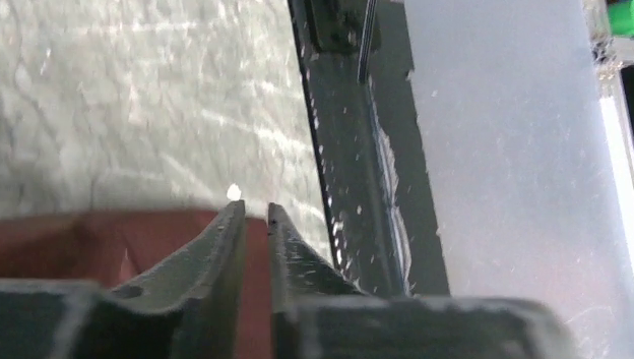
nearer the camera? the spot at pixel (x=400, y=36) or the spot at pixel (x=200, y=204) The spot at pixel (x=200, y=204).
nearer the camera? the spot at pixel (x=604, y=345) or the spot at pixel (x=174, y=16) The spot at pixel (x=174, y=16).
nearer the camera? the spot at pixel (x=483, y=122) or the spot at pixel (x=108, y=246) The spot at pixel (x=108, y=246).
